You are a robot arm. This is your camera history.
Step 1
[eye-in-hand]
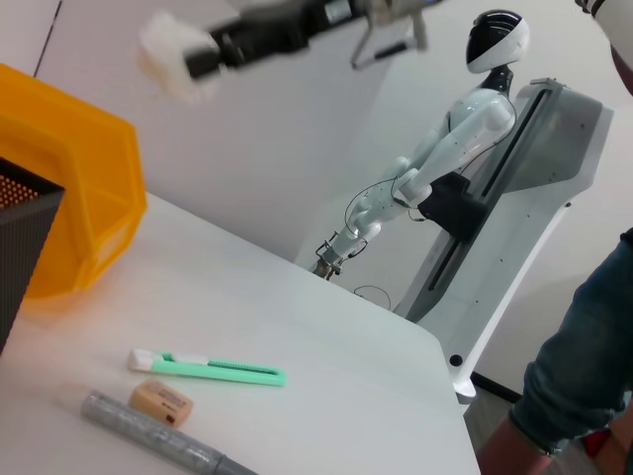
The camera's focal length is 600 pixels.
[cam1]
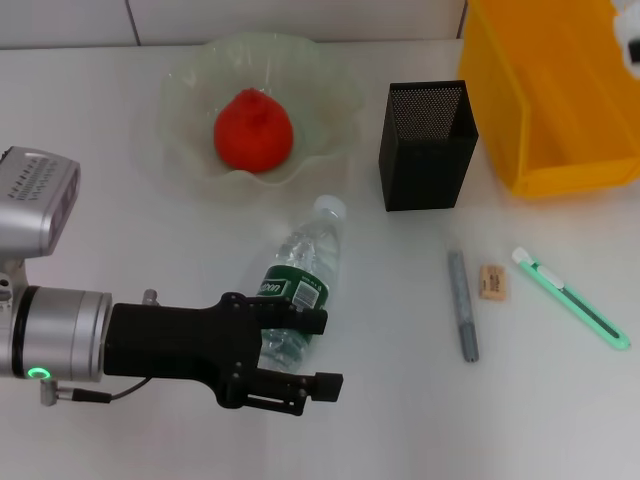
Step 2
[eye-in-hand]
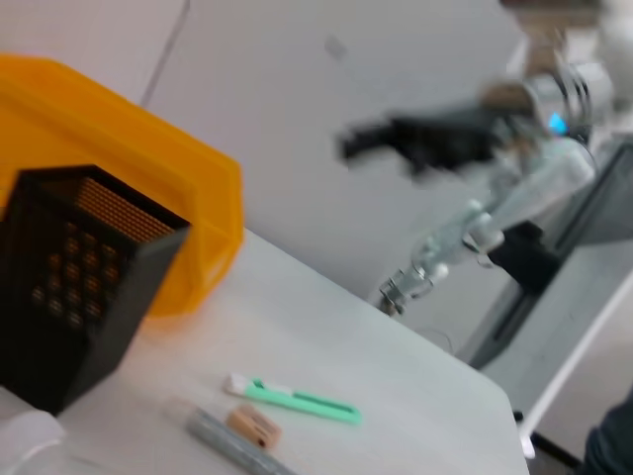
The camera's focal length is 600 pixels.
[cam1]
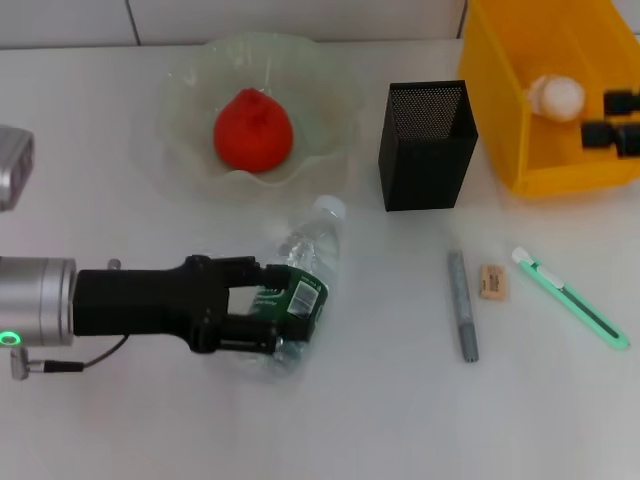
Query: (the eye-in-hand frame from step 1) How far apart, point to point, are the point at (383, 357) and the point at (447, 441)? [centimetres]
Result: About 12 cm
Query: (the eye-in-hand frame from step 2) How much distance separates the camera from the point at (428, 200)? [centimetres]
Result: About 81 cm
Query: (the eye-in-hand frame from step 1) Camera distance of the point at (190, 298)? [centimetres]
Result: About 53 cm
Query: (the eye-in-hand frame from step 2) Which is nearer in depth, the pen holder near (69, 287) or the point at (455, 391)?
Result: The pen holder near (69, 287)
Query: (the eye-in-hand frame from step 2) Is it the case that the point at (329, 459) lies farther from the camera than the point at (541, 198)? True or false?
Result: False
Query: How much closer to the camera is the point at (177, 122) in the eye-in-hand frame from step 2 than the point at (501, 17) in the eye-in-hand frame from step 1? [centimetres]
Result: 106 cm
